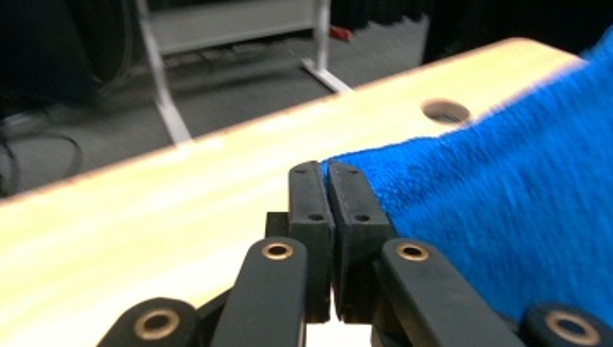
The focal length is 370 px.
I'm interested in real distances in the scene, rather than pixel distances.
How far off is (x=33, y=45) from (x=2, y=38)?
0.527 ft

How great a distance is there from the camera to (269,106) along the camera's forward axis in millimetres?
1589

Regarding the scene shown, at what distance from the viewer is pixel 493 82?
443 mm

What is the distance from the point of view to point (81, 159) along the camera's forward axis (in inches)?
50.96

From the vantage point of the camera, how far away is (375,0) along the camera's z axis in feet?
7.332

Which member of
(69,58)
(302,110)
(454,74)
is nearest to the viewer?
(302,110)

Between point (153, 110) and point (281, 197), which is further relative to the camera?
point (153, 110)

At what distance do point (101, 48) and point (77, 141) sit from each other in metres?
0.483

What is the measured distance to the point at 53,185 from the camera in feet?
3.907

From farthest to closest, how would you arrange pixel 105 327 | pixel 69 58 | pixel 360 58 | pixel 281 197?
pixel 360 58, pixel 69 58, pixel 281 197, pixel 105 327

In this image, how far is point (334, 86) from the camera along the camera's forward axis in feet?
5.517

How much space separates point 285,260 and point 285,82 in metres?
1.745

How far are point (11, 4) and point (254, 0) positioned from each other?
2.748ft

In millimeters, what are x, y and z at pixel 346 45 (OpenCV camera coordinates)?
(229, -742, 2159)

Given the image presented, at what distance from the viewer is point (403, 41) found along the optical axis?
223.2 cm

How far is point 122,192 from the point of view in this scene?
0.293 metres

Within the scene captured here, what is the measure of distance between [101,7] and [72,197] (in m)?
1.565

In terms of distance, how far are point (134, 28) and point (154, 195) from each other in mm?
1585

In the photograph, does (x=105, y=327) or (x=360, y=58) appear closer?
(x=105, y=327)

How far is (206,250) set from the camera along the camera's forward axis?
0.254 metres

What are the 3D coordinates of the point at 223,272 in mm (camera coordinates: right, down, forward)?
(-55, 65, 242)

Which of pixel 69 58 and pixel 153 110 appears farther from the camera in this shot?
pixel 153 110

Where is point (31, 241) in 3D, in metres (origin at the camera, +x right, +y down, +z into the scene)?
(-0.196, 0.049, 0.253)
